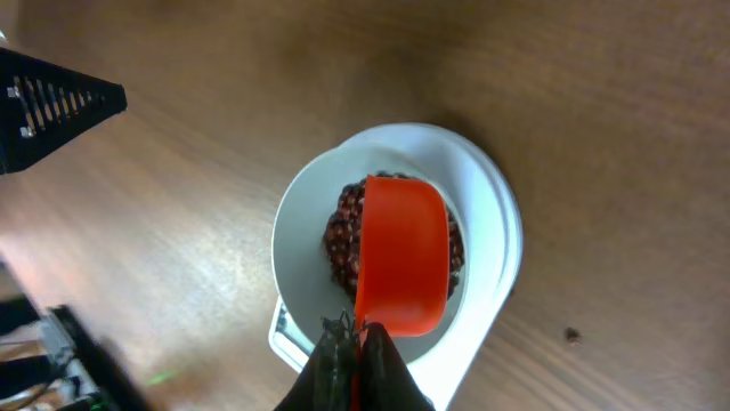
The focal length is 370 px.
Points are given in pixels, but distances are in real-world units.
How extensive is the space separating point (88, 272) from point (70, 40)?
34.7 centimetres

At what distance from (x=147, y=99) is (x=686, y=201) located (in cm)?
51.4

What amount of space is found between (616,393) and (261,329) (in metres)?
0.278

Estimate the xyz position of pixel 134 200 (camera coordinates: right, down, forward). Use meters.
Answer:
(-0.286, -0.005, 0.462)

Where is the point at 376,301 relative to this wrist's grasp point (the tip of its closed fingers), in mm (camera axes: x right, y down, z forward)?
(4, -9, 5)

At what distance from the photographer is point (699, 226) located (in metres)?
0.191

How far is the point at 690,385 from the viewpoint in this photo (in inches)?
7.61

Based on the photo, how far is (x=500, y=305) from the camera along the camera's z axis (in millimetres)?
226

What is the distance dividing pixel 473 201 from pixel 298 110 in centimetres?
18.6

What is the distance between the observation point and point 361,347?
82mm

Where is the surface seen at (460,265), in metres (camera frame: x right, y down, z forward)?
(0.053, 0.033, 0.201)

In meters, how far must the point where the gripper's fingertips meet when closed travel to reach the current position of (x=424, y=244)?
0.031

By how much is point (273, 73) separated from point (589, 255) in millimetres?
292

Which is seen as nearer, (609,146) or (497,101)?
(609,146)

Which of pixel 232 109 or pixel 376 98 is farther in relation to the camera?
pixel 232 109

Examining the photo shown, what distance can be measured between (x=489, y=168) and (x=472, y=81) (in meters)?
0.068

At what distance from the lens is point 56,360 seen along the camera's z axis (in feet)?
1.711

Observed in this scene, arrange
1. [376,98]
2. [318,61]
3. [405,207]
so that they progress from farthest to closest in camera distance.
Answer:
1. [318,61]
2. [376,98]
3. [405,207]

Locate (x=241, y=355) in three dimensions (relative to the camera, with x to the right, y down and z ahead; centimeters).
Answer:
(-11.9, 14.9, 36.4)

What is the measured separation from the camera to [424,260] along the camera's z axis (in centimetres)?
10.3

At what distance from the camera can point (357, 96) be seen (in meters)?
0.296

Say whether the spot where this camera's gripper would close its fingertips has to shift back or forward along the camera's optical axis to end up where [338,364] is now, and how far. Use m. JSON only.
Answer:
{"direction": "back", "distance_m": 0.025}

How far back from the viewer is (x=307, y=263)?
9.47 inches

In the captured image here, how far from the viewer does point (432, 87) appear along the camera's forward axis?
264mm

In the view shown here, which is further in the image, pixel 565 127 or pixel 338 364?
pixel 565 127

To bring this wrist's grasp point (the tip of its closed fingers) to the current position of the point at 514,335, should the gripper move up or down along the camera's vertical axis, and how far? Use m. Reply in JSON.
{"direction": "down", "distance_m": 0.049}

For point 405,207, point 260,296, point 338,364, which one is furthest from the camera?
point 260,296
